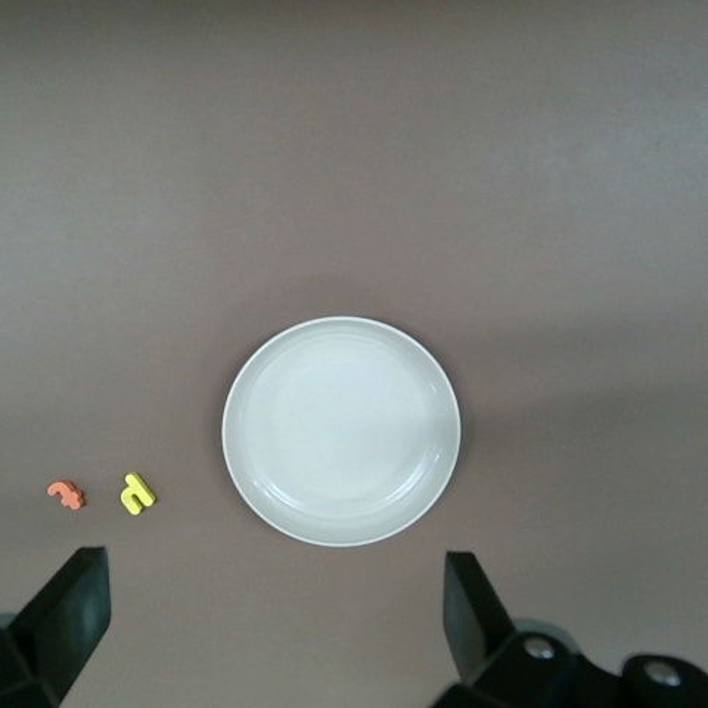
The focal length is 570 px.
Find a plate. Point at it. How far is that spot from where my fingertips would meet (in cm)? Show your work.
Where the fingertips would meet: pixel (281, 564), depth ≈ 16.4 cm
Plate: pixel (339, 431), depth ≈ 49.4 cm
Forward = object depth - fingertip depth = 49.4 - 16.4 = 33.0 cm
Right of the fingertips ≈ 2.9 cm
Down from the fingertips ≈ 0.5 cm
Straight-line distance = √(forward² + right² + down²) = √(33.0² + 2.9² + 0.5²) = 33.1 cm
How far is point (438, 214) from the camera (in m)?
0.469
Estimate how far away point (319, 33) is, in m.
0.446
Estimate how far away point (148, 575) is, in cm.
51.8
